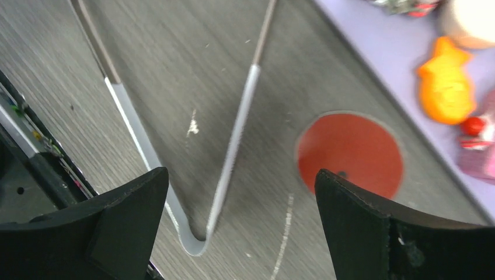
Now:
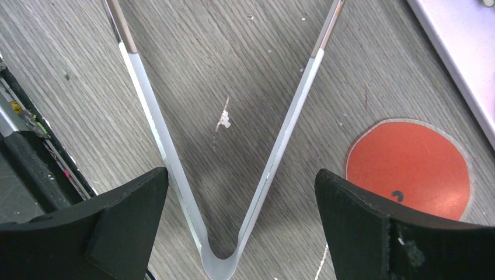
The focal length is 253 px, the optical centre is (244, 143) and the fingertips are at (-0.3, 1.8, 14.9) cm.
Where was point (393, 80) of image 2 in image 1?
[326, 80]
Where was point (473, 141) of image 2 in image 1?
[400, 124]
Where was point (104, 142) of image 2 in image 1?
[102, 154]
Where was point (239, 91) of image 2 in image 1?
[202, 104]
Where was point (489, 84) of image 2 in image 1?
[405, 77]
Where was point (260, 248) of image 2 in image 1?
[232, 229]
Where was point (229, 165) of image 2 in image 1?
[201, 163]
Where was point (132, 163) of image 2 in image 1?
[125, 169]
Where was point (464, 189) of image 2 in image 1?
[398, 165]
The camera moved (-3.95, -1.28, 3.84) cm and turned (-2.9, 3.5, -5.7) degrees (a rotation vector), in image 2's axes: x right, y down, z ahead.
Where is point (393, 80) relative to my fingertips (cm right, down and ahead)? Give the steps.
Same point in image 1: (326, 80)
Lens distortion: small
Without the rotation = (326, 80) rotated by (2.9, -3.5, 5.7) degrees = (317, 75)
Parallax in x = 317 - 393 = -76 px
Pixels from centre = 317 - 244 = 73 px
Depth = (focal length * move right - pixels from centre * move ahead) / parallax = (253 * (-3.95) - 73 * 3.84) / (-76) = (-999.35 - 280.32) / (-76) = -1279.67 / (-76) = 16.8 cm
Right of the camera = (x - centre x) * depth / focal length = (393 - 244) * 16.8 / 253 = 9.9 cm
Down from the camera = (y - centre y) * depth / focal length = (80 - 143) * 16.8 / 253 = -4.2 cm
From the fingertips = (right, down, depth) - fingertips = (9.9, -4.2, 16.8) - (-0.3, 1.8, 14.9) = (10.2, -6.0, 1.9) cm
Is that point where the fingertips would close? no
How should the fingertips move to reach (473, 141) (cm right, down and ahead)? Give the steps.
Same point in image 1: (400, 124)
Lens distortion: small
Without the rotation = (400, 124) rotated by (2.9, -3.5, 5.7) degrees = (382, 126)
Parallax in x = 382 - 473 = -91 px
Pixels from centre = 382 - 244 = 138 px
Depth = (focal length * move right - pixels from centre * move ahead) / parallax = (253 * (-3.95) - 138 * 3.84) / (-91) = (-999.35 - 529.92) / (-91) = -1529.27 / (-91) = 16.8 cm
Right of the camera ~ 15.4 cm
Down from the camera ~ -0.1 cm
From the fingertips = (right, down, depth) - fingertips = (15.4, -0.1, 16.8) - (-0.3, 1.8, 14.9) = (15.7, -1.9, 1.9) cm
Is that point where the fingertips would close? no
